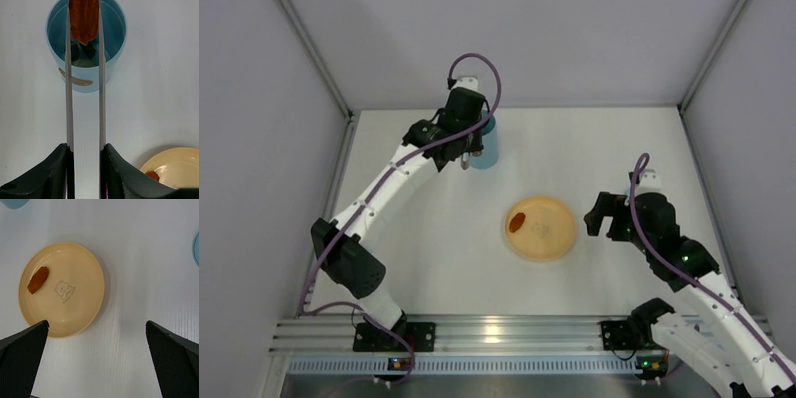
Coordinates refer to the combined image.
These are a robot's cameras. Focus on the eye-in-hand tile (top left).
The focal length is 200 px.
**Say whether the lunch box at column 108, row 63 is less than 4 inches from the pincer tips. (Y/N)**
N

